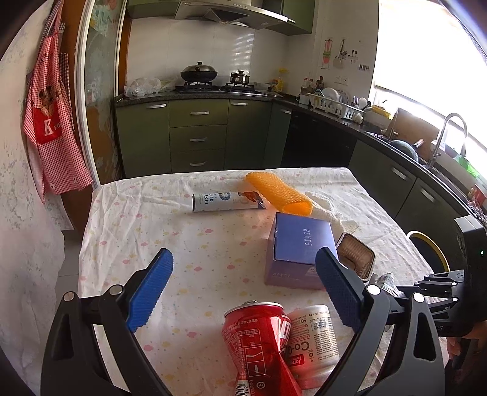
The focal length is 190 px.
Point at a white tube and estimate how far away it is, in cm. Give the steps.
Pixel: (225, 203)
Endpoints: (228, 191), (229, 210)
Span in pixels = √((229 - 228)² + (210 - 191)²) = 19 px
True span ≈ 3.0 cm
Distance = focal length · true span / span in pixels = 190 · 3.0 / 19 = 30.0 cm
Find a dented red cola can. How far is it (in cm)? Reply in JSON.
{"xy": [259, 335], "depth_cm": 10.5}
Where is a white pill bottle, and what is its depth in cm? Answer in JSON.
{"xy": [313, 338], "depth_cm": 11.9}
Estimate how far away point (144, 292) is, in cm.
7.1
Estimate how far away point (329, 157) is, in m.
1.055
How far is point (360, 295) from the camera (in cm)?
6.1
